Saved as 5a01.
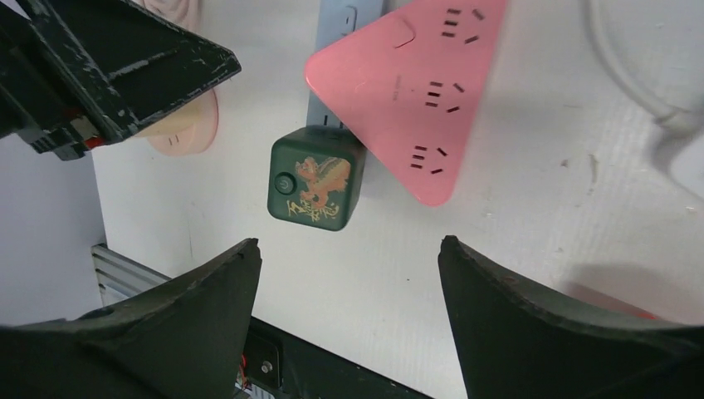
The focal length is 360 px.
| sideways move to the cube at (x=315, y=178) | 2 cm left. |
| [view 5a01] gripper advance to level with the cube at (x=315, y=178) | 7 cm. |
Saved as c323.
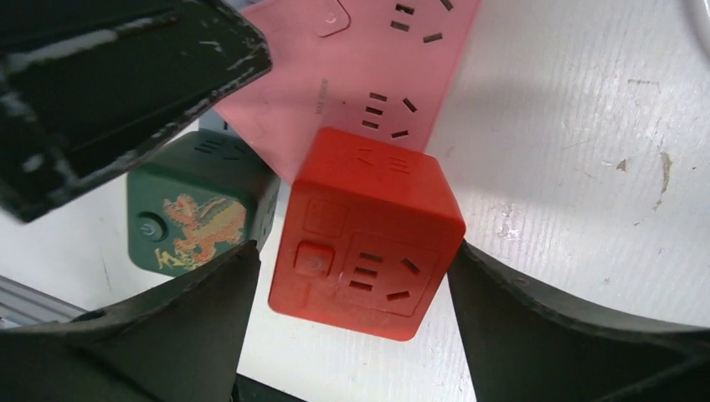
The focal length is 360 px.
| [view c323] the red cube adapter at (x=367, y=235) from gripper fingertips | 4 cm. |
